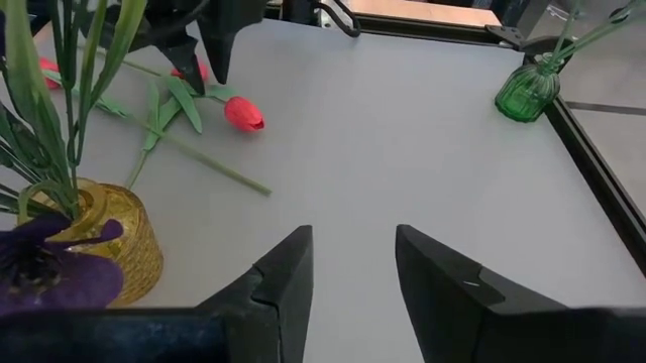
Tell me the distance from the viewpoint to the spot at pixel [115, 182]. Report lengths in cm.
about 31.5 cm

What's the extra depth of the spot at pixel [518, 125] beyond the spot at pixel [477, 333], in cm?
about 38.4 cm

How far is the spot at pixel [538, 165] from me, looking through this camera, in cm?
about 40.2 cm

